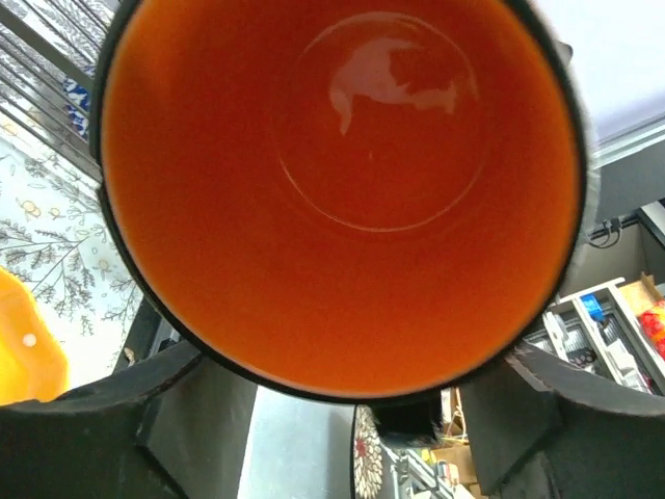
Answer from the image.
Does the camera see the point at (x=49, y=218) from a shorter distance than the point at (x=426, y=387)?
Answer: no
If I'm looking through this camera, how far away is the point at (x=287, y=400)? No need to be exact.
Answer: around 55 cm
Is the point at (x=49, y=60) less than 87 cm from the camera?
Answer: yes
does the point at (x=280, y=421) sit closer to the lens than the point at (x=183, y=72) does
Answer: no
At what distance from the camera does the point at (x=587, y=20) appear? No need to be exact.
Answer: around 59 cm
